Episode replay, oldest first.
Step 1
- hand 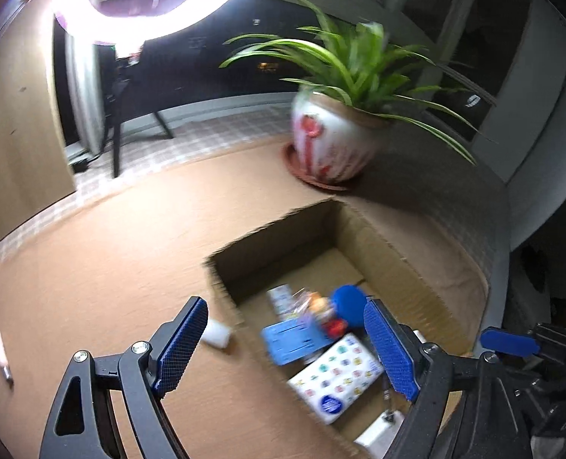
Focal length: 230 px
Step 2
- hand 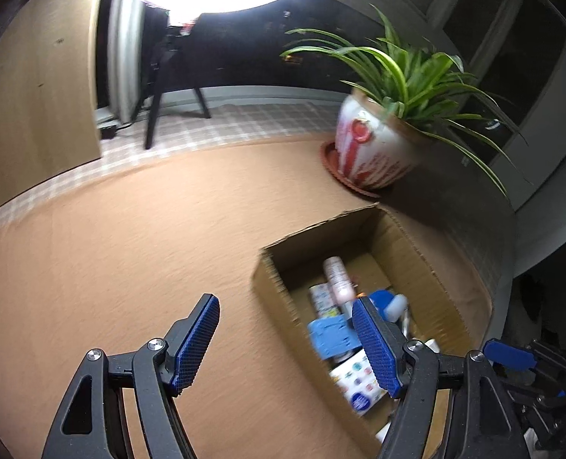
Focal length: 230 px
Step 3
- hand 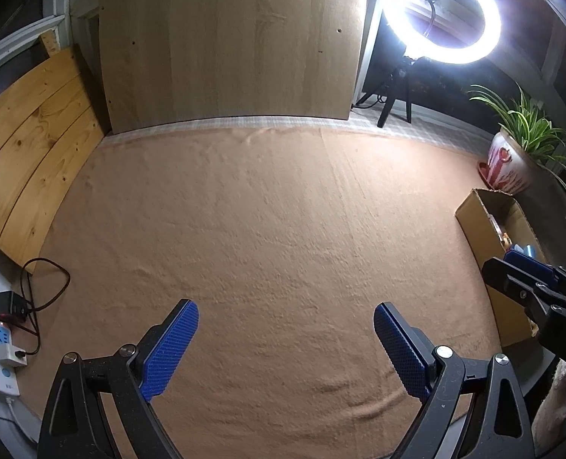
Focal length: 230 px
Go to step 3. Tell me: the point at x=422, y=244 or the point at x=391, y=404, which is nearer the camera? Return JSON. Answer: {"value": "point at x=391, y=404"}
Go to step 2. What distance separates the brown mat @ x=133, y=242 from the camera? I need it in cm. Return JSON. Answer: {"value_cm": 21.8}
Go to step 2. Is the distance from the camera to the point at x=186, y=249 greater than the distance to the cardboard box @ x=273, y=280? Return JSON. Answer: {"value": true}
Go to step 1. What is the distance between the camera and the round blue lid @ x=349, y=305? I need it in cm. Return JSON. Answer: {"value_cm": 22.5}
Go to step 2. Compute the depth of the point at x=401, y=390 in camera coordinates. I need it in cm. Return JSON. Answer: {"value_cm": 5.4}
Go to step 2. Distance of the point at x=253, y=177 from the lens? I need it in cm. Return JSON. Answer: {"value_cm": 32.3}
